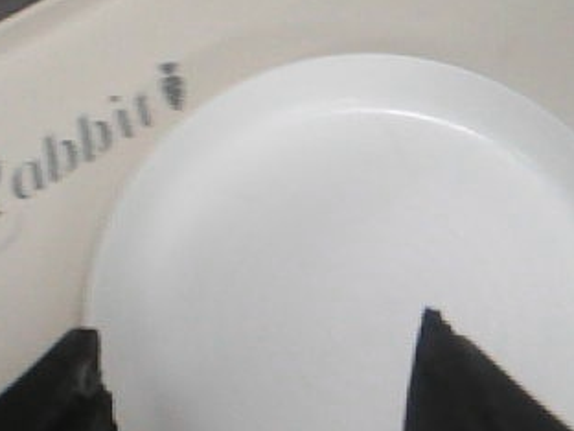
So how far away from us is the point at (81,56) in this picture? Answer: ~32.0 centimeters
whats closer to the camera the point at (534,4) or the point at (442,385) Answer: The point at (442,385)
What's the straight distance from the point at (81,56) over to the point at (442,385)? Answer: ~24.4 centimeters
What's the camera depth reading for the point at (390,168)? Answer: ~31.5 centimeters
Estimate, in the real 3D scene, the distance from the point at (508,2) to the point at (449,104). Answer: ~6.0 centimeters
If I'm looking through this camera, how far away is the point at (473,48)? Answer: ~34.0 centimeters
